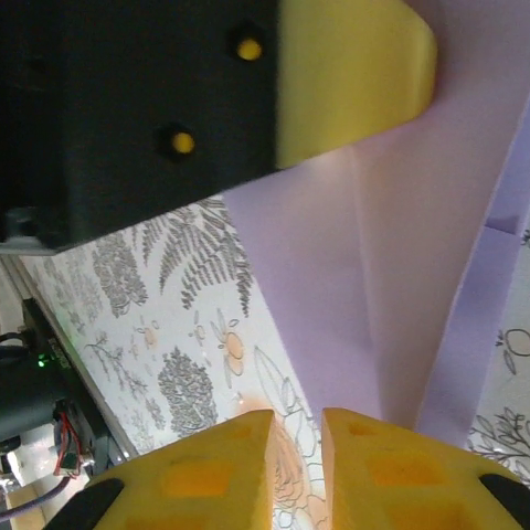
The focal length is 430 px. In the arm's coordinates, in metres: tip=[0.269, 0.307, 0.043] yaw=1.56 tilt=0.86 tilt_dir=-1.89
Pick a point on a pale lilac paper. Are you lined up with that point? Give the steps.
Pale lilac paper: pixel (360, 236)
Going straight down, the gripper lands at: (381, 384)
Gap right in the picture: about -0.006 m
Gap up in the picture: about 0.038 m
Picture right, in the arm's axes = (cos(yaw), sin(yaw)) = (cos(1.56), sin(1.56)) = (0.011, 1.000)
Picture up, in the arm's axes = (-sin(yaw), cos(yaw)) = (-1.000, 0.011)
Move = gap right * picture right + gap up * picture up = -0.006 * (0.011, 1.000) + 0.038 * (-1.000, 0.011) = (-0.038, -0.006) m
Target = tip + move = (0.269, 0.307) + (-0.038, -0.006) = (0.231, 0.301) m
Length of the move = sqrt((-0.038)^2 + (-0.006)^2) = 0.038 m
Lined up (within 0.02 m)? 0.038 >= 0.02, so no
